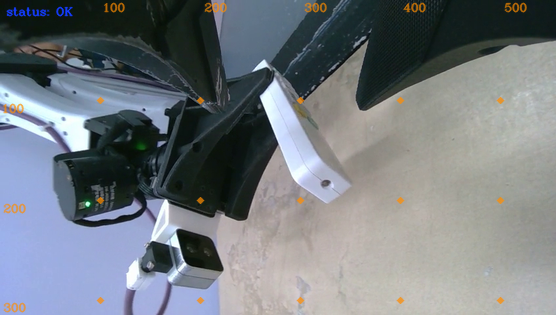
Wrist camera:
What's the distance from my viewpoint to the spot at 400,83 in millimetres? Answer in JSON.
{"result_mm": 99}

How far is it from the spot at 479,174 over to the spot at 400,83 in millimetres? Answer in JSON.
{"result_mm": 150}

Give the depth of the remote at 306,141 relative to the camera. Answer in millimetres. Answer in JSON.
{"result_mm": 152}

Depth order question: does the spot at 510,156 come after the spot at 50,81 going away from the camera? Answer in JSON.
{"result": false}

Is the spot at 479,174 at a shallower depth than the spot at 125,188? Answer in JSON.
{"result": true}

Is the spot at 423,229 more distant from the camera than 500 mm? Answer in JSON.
{"result": false}

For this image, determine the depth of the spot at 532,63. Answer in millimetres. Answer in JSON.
{"result_mm": 179}

